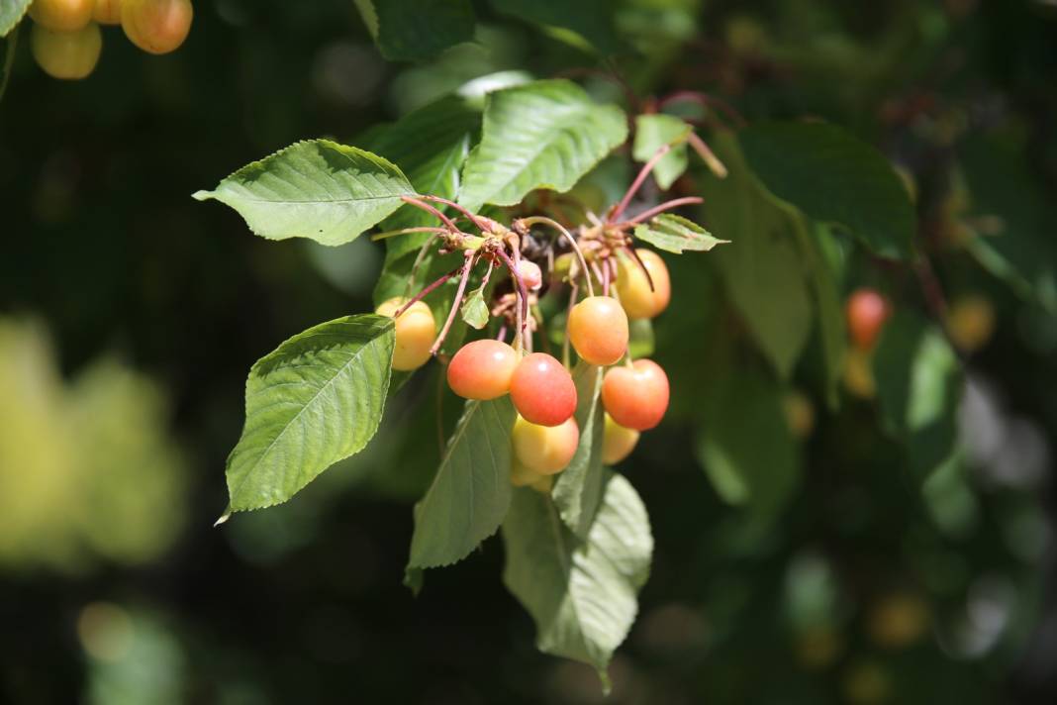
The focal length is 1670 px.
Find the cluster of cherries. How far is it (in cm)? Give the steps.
Pixel: (550, 376)
Endpoints: (394, 368), (656, 363)
Size in the image = √((656 - 394)² + (368 - 363)²) = 262 px
Actual size ≈ 7.1 cm
Depth = focal length × actual size / size in the image = 1670 × 7.1 / 262 = 45.3 cm
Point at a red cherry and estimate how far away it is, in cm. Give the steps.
Pixel: (482, 369)
Endpoints: (448, 385), (517, 354)
Size in the image = √((517 - 448)² + (385 - 354)²) = 76 px
Actual size ≈ 1.9 cm
Depth = focal length × actual size / size in the image = 1670 × 1.9 / 76 = 41.8 cm
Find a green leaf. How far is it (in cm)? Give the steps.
Pixel: (759, 260)
Endpoints: (719, 136), (789, 376)
Size in the image = √((789 - 719)² + (376 - 136)²) = 250 px
Actual size ≈ 8.8 cm
Depth = focal length × actual size / size in the image = 1670 × 8.8 / 250 = 58.8 cm
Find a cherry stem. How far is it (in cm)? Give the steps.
Pixel: (454, 302)
Endpoints: (434, 354), (472, 252)
Size in the image = √((472 - 434)² + (354 - 252)²) = 109 px
Actual size ≈ 2.8 cm
Depth = focal length × actual size / size in the image = 1670 × 2.8 / 109 = 42.9 cm
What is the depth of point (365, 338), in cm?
44.5
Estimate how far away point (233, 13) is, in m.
0.733
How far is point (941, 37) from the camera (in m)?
0.769
